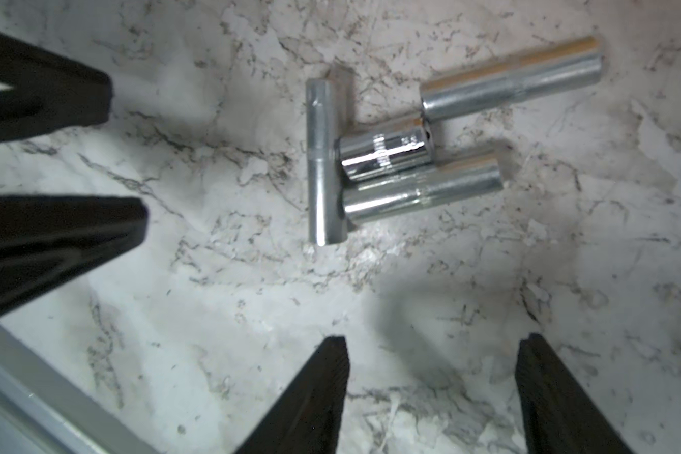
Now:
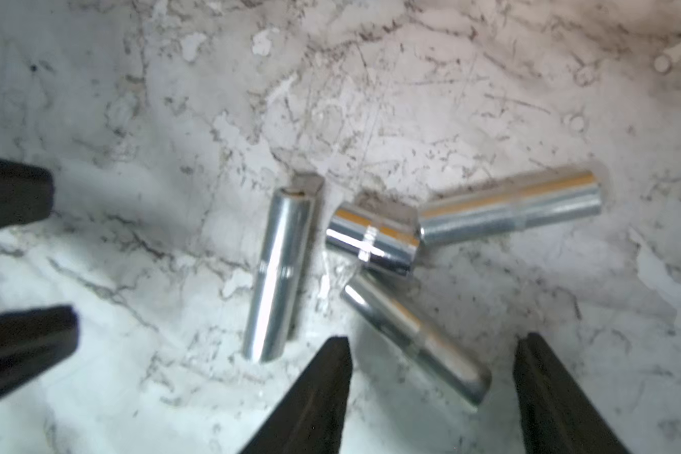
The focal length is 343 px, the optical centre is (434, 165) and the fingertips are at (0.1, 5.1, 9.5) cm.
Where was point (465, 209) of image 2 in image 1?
[466, 80]
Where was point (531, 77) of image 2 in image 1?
out of view
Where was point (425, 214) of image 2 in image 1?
[427, 87]
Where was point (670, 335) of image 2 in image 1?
[668, 203]
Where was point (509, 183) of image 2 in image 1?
[511, 57]
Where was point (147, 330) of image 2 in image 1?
[173, 217]
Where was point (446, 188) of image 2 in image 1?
[449, 68]
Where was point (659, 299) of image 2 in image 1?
[659, 169]
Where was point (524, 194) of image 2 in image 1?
[524, 63]
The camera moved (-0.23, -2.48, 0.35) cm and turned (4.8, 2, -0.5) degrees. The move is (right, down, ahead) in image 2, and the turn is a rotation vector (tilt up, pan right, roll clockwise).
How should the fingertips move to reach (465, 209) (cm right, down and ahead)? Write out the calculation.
In image 1: (466, 80)
Lens distortion: small, but non-square pixels can throw off triangulation
Depth ≈ 9.4 cm
Right of the camera = (x - centre x) · depth / focal length = (465 - 434) · 9.4 / 343 = 0.8 cm
Down from the camera = (y - centre y) · depth / focal length = (209 - 165) · 9.4 / 343 = 1.2 cm
From the fingertips = (right, down, depth) - fingertips = (0.8, 1.2, 9.4) - (0.1, 5.1, 9.5) = (0.7, -3.9, -0.1) cm
Between the fingers? no
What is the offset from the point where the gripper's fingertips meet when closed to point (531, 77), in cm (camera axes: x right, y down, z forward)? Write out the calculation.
In image 1: out of view, so can't triangulate
Depth ≈ 9.9 cm
Right of the camera = (x - centre x) · depth / focal length = (531 - 434) · 9.9 / 343 = 2.8 cm
Down from the camera = (y - centre y) · depth / focal length = (77 - 165) · 9.9 / 343 = -2.5 cm
From the fingertips = (right, down, depth) - fingertips = (2.8, -2.5, 9.9) - (0.1, 5.1, 9.5) = (2.7, -7.6, 0.4) cm
Between the fingers? no
